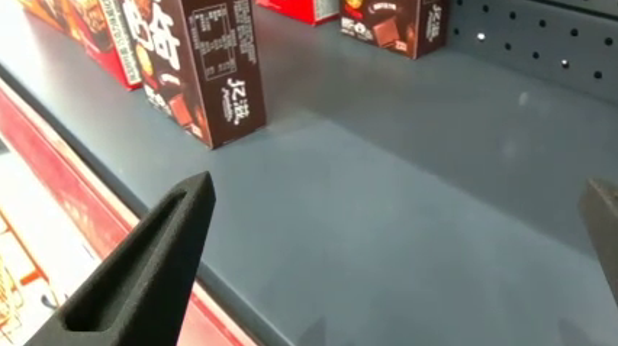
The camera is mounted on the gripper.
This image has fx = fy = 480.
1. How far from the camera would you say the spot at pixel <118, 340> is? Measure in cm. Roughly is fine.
about 8 centimetres
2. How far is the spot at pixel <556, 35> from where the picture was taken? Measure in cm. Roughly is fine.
about 35 centimetres
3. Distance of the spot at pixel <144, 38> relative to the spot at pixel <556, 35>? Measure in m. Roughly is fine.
about 0.30 metres
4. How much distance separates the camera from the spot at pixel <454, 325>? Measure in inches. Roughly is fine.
about 8 inches
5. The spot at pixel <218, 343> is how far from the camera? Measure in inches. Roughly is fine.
about 9 inches
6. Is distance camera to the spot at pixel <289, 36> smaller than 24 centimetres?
no
